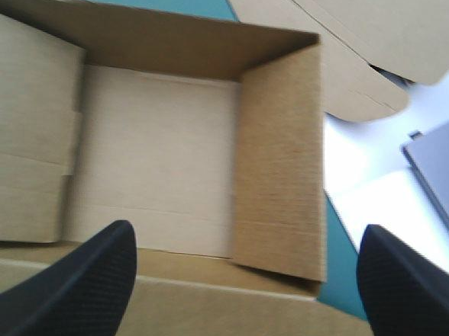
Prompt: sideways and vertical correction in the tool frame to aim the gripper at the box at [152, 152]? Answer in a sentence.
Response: In the end effector's frame, pointing the fingers straight at the box at [152, 152] calls for a shift of 93 mm left and 63 mm down.

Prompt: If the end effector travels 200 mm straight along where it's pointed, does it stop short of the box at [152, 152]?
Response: Yes

